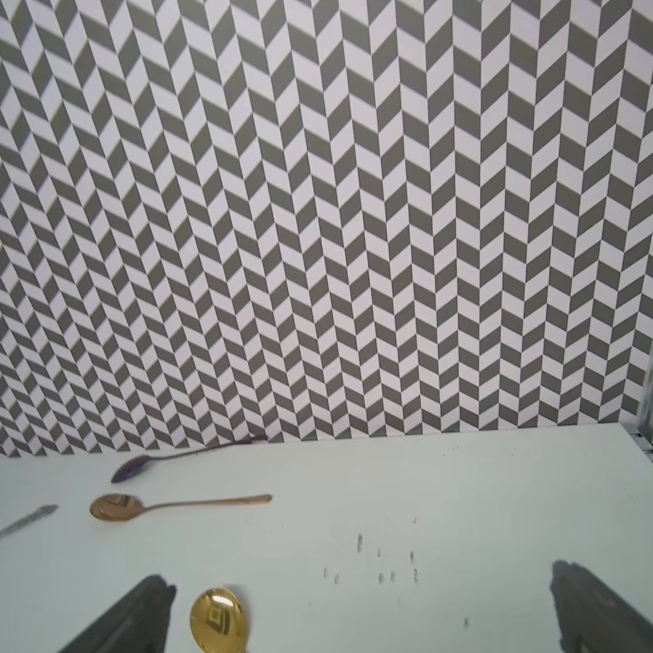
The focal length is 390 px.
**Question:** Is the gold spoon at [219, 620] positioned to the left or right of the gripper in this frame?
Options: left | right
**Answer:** left

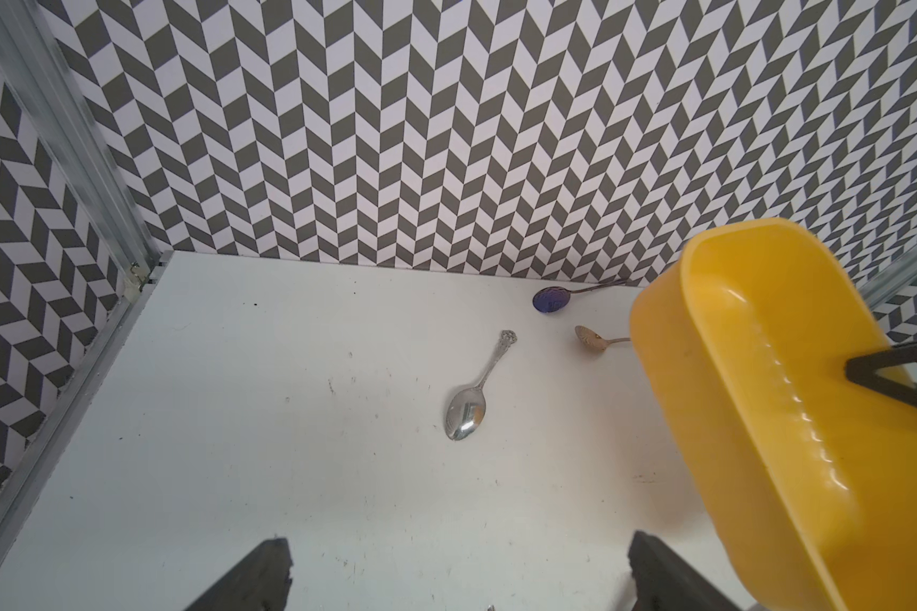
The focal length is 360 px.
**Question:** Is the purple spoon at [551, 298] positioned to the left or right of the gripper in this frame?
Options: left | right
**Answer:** right

